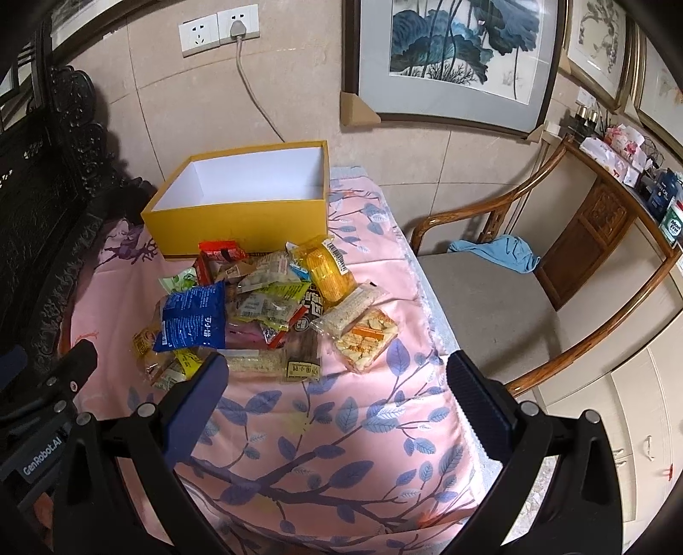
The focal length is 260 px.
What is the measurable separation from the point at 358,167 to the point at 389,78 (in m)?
0.26

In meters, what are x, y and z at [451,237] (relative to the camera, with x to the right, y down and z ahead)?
(0.454, -0.168, 0.976)

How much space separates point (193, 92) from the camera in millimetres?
396

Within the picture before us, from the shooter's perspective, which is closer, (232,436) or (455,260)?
(232,436)

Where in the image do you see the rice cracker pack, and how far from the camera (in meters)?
[367, 337], 0.317 meters

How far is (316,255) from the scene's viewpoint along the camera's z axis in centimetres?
34.5

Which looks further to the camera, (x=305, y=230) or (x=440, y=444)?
(x=305, y=230)

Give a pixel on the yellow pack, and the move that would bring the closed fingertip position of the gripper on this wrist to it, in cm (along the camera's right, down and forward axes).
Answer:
(327, 269), offset (-1.6, -5.0, 21.7)

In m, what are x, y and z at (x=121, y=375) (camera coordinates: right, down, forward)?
(-0.340, 0.150, 0.286)

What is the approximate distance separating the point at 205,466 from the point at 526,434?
0.33 metres

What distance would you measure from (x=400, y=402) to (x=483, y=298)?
53.5 cm

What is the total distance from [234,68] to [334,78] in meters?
0.22

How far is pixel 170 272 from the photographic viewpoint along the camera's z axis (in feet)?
1.35

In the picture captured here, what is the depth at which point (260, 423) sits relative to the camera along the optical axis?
27.1 centimetres

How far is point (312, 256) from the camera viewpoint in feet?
1.15

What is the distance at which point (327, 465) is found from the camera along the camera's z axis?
242mm

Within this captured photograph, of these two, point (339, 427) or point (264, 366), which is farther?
point (264, 366)

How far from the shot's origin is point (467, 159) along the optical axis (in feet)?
2.26

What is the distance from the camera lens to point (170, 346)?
272mm
